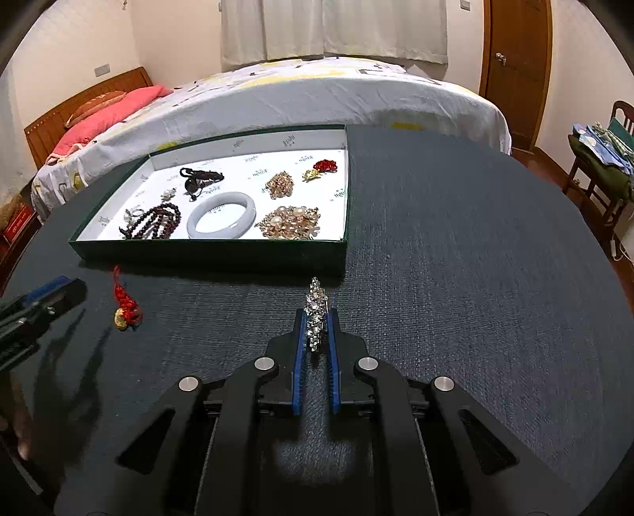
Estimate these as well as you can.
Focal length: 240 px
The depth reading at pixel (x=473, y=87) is 1321 millimeters.
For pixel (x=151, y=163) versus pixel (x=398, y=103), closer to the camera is pixel (x=151, y=163).
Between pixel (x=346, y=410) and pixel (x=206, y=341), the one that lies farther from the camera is pixel (x=206, y=341).
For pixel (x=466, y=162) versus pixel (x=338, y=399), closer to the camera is pixel (x=338, y=399).
